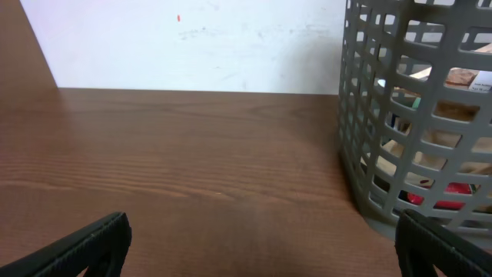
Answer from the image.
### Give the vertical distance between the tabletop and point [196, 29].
It's 141 mm up.

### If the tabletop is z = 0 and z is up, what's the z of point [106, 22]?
It's 156 mm up.

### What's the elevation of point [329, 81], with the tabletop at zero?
Its height is 31 mm.

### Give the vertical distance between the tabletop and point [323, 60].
It's 79 mm up.

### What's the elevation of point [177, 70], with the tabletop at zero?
It's 51 mm up.

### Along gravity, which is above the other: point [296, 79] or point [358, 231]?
Point [296, 79] is higher.

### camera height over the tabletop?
The camera is at 239 mm.

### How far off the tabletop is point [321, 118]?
Its height is 0 mm.

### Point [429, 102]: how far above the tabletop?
It's 168 mm up.

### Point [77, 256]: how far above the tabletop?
Its height is 175 mm.

